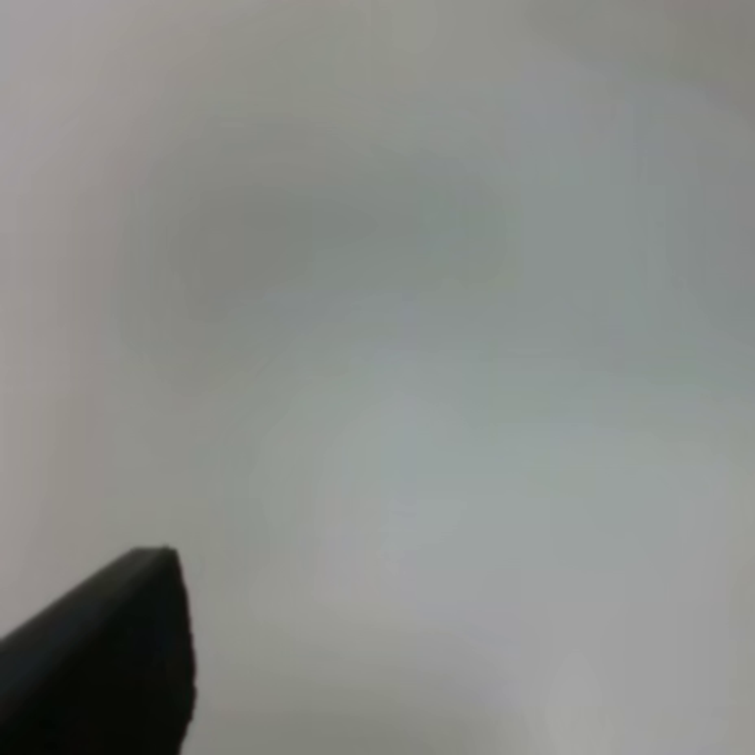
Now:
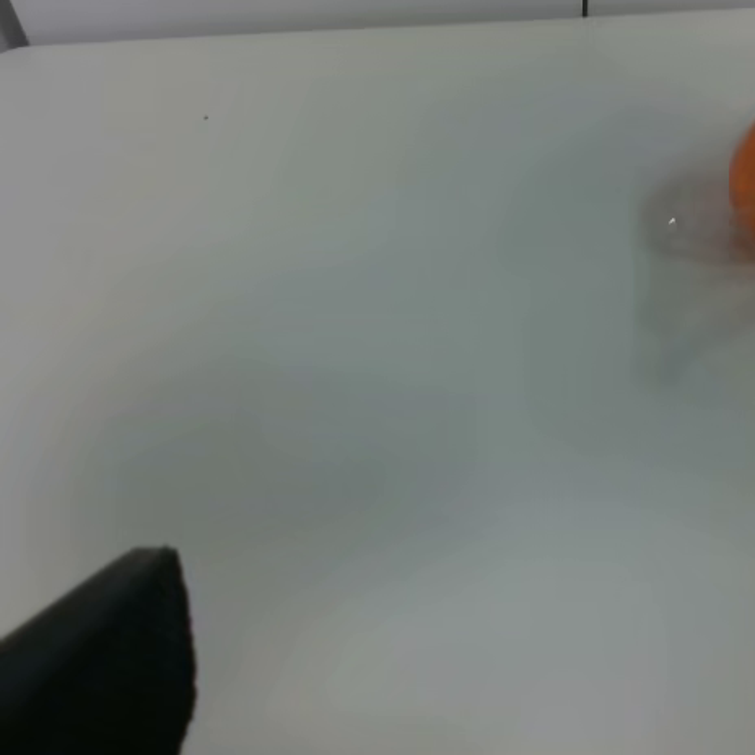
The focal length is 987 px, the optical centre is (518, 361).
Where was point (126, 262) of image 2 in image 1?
[153, 42]
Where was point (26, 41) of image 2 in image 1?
out of view
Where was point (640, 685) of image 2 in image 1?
[682, 655]
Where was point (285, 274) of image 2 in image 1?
[336, 84]
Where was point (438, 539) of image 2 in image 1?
[482, 450]
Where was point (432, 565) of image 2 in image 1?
[472, 480]
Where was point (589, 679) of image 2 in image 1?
[629, 639]
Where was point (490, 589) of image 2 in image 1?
[533, 519]
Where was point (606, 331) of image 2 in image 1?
[700, 215]
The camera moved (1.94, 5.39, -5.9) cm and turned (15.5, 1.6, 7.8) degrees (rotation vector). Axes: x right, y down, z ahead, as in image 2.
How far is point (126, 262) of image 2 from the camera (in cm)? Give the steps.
Match in image 1: (153, 42)
Lens distortion: small
With the camera's turn undone = (153, 42) rotated by (-15.5, -1.6, -7.8) degrees = (116, 369)
Parallax in y = 369 - 262 = 107 px
Pixels from centre = 369 - 361 = 8 px
Depth = (focal length × move down - pixels from centre × move ahead) / parallax = (987 × 5.39 - 8 × (-5.9)) / 107 = (5319.93 - (-47.2)) / 107 = 5367.13 / 107 = 50.2 cm
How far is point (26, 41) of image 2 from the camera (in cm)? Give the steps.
Match in image 1: out of view, so can't triangulate
Estimated depth ≈ 65.8 cm
